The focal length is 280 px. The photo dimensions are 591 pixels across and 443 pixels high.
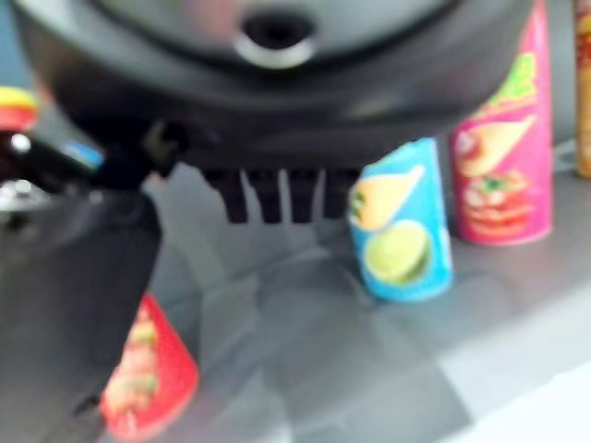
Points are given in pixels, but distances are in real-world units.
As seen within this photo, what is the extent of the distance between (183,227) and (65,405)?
221mm

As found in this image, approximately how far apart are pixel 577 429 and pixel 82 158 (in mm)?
157

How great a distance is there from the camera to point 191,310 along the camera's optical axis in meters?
0.272

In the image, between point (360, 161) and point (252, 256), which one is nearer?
point (360, 161)

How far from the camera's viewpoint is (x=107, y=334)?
0.066m

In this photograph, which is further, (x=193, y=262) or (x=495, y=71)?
(x=193, y=262)

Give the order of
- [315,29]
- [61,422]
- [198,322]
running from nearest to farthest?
[315,29] → [61,422] → [198,322]

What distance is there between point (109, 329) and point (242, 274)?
0.762 feet

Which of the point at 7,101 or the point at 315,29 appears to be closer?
the point at 315,29

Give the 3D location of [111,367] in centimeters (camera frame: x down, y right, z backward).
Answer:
(3.5, -4.6, -7.1)

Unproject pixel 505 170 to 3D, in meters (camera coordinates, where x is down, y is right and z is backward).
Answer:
(-0.039, 0.134, -0.177)

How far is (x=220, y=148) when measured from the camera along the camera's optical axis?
65 mm

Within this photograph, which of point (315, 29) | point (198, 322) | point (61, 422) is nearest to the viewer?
point (315, 29)

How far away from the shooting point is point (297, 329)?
0.192 metres

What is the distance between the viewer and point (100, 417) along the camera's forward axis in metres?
0.078

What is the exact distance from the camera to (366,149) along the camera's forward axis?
0.223ft

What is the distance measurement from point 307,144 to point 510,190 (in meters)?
0.177

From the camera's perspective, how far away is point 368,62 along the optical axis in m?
0.047

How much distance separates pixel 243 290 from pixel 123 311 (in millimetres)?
207

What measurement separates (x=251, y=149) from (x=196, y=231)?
0.756 feet

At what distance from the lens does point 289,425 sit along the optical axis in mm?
132

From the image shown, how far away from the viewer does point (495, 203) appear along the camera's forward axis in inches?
7.21

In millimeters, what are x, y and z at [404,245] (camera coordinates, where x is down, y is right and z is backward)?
(8, 67, -171)
